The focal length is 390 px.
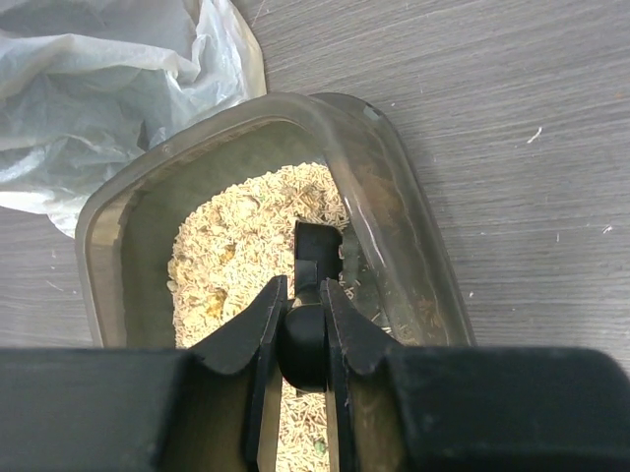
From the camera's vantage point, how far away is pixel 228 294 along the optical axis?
1.022 ft

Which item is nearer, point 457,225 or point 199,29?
point 457,225

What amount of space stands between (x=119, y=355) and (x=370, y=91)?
309 mm

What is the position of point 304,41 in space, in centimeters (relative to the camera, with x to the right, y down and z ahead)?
(-0.5, -17.6, 34.1)

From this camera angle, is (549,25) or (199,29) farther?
(199,29)

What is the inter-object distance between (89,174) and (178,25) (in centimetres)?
14.7

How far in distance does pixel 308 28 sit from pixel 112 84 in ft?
0.565

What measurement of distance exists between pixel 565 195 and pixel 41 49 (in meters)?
0.328

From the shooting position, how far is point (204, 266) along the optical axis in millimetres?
331

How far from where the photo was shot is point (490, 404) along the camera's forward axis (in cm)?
3.1

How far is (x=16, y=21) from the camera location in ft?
0.706

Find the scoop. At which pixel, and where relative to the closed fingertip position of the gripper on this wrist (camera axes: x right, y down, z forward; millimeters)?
(317, 247), offset (6, -14, 63)

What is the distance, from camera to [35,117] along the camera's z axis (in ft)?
0.821

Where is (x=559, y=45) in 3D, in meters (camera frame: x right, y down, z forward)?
(0.163, -0.127, 0.249)

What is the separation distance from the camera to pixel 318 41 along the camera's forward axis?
0.335 metres

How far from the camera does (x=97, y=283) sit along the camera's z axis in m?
0.280

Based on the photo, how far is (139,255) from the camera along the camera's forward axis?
1.094 feet

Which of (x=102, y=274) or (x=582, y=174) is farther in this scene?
(x=102, y=274)
